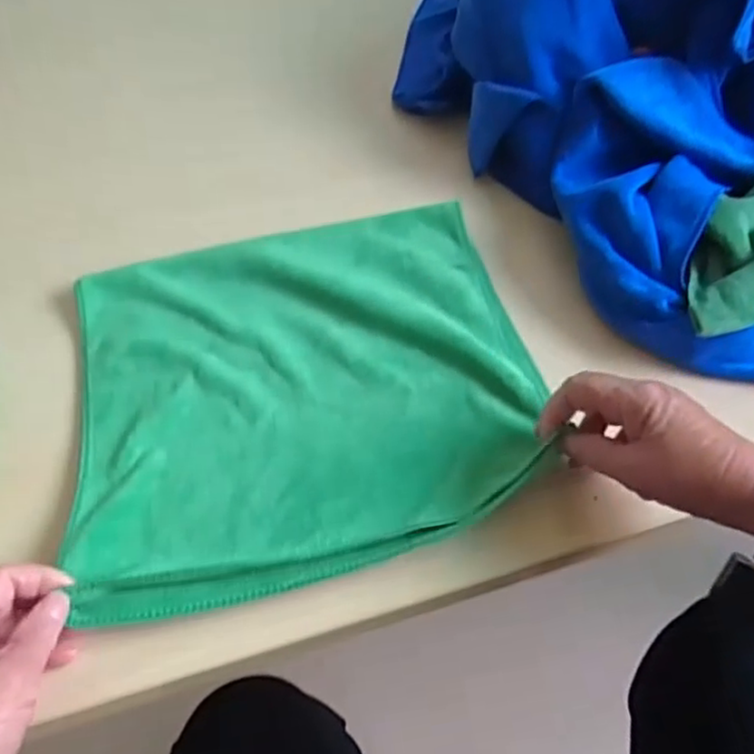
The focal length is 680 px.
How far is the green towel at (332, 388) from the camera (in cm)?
49.5
